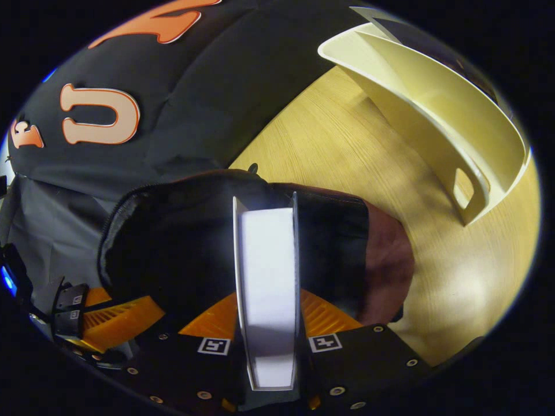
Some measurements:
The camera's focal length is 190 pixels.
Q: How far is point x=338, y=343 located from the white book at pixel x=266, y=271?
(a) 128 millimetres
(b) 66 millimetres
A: (b) 66 millimetres
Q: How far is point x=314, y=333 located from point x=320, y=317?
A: 17 millimetres
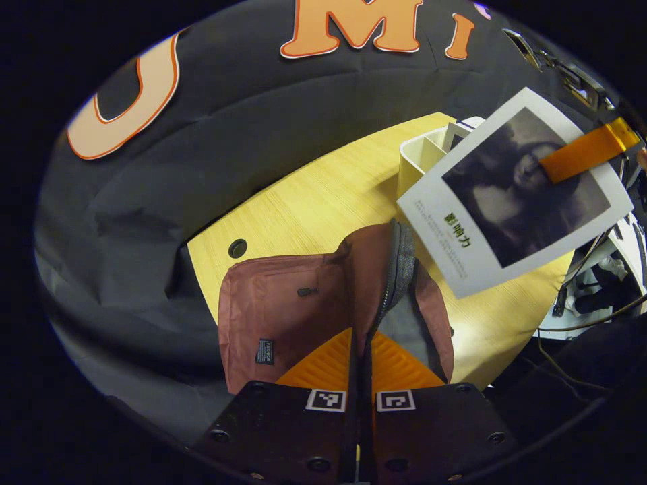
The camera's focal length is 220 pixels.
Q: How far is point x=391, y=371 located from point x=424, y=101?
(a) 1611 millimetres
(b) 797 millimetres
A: (b) 797 millimetres
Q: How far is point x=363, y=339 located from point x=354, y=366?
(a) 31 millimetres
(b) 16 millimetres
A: (a) 31 millimetres
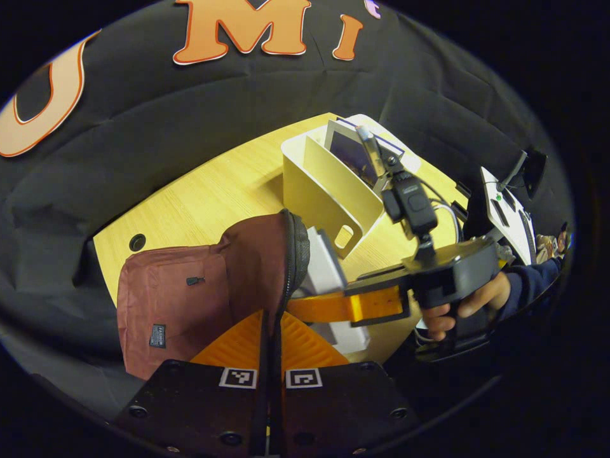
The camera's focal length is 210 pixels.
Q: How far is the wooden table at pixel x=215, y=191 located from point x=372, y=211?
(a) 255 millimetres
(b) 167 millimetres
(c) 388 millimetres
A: (c) 388 millimetres
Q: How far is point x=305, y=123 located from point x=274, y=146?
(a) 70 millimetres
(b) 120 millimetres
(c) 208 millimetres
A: (c) 208 millimetres
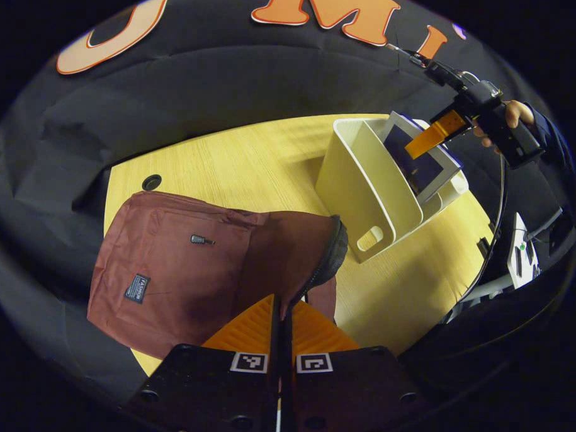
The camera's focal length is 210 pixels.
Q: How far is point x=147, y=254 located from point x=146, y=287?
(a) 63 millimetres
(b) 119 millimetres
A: (a) 63 millimetres
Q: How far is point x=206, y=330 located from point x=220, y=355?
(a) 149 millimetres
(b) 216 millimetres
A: (b) 216 millimetres
